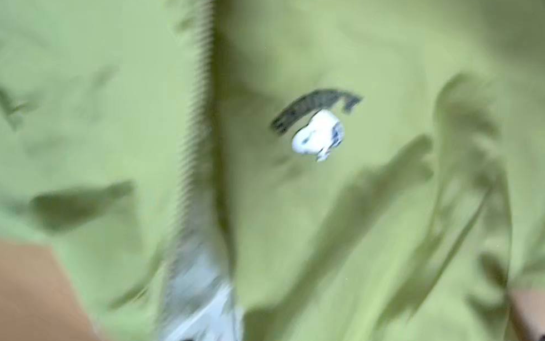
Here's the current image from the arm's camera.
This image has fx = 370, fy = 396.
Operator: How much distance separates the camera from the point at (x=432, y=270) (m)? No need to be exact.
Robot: approximately 0.18 m
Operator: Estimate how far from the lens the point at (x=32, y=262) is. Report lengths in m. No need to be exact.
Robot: approximately 0.44 m
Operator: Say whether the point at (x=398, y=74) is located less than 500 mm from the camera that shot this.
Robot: yes
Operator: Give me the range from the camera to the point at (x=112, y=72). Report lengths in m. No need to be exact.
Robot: approximately 0.29 m
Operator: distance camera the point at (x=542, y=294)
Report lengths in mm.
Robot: approximately 182 mm
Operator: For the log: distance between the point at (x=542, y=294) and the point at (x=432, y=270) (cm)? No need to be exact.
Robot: approximately 7 cm
